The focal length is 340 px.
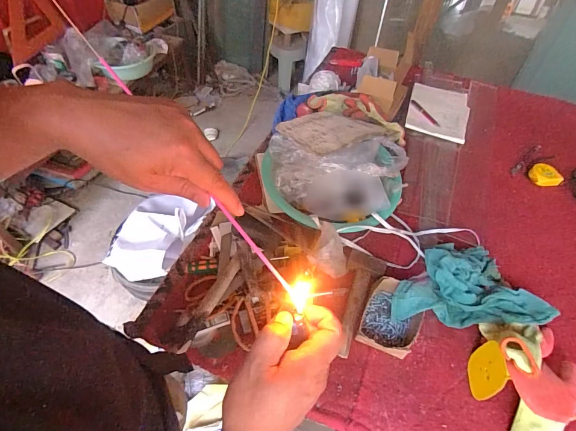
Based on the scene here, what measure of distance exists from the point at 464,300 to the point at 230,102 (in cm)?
224.9

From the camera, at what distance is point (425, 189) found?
35.99 inches

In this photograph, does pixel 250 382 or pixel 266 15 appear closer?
pixel 250 382

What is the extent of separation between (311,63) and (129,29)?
120.3 centimetres

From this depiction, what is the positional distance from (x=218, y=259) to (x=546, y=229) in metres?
0.816

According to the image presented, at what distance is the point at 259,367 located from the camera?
0.306 meters

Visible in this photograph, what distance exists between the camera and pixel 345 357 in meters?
0.633

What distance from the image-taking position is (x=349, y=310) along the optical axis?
0.685 metres

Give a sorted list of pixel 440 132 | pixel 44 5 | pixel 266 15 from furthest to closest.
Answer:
pixel 266 15, pixel 44 5, pixel 440 132

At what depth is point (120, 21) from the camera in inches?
85.69

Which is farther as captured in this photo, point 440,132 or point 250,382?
point 440,132

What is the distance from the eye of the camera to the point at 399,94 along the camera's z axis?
109.1cm

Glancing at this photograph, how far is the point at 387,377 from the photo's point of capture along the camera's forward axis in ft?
2.035

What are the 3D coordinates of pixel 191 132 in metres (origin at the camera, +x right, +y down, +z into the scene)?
(-0.091, -0.079, 0.323)

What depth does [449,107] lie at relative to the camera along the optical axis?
1099 millimetres

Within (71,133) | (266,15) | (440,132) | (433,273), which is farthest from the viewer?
(266,15)

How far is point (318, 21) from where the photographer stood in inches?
87.01

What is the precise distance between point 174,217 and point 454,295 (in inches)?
32.49

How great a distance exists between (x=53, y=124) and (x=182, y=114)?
0.107 meters

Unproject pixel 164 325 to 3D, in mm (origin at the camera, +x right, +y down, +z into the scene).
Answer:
(-240, 214, 656)

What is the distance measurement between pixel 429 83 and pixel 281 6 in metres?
1.463

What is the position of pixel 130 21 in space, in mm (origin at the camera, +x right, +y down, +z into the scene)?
(-1031, -1267, 2219)

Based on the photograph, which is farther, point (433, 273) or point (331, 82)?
point (331, 82)
